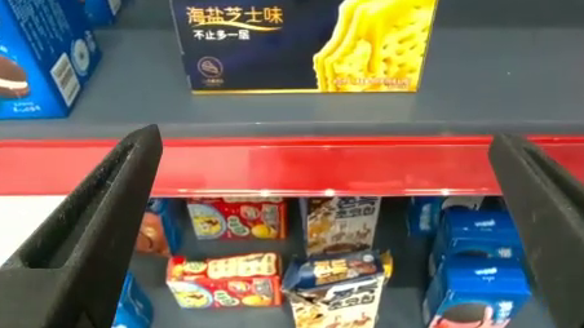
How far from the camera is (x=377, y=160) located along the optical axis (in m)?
0.269

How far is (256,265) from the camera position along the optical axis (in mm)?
559

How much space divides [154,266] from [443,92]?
520mm

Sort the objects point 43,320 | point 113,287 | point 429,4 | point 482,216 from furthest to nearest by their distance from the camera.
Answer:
point 482,216 > point 429,4 > point 113,287 > point 43,320

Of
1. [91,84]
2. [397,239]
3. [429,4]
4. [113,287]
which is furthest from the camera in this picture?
[397,239]

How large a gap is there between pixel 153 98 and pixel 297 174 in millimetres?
113

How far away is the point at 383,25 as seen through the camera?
0.255m

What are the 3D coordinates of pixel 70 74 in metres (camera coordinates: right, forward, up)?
(-0.149, 0.282, 0.060)

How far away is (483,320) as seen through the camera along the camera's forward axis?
528 mm

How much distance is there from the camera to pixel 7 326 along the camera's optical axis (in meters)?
0.067

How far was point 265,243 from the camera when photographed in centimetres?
67.6

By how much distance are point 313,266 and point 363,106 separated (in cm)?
26.0

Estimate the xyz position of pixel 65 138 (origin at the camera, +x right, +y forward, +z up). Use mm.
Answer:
(-146, 270, 16)

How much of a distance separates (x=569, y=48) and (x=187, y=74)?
0.961ft

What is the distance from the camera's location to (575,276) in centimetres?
8.7

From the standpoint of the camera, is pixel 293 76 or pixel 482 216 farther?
pixel 482 216

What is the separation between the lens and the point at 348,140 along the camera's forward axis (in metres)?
0.263

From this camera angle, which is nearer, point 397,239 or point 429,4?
point 429,4

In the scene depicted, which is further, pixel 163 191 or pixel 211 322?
pixel 211 322

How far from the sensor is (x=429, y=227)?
658 millimetres

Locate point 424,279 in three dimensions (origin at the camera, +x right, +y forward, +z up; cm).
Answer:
(19.8, 62.9, -17.3)

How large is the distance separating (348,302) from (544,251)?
0.428 m

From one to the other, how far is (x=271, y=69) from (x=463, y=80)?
0.137m
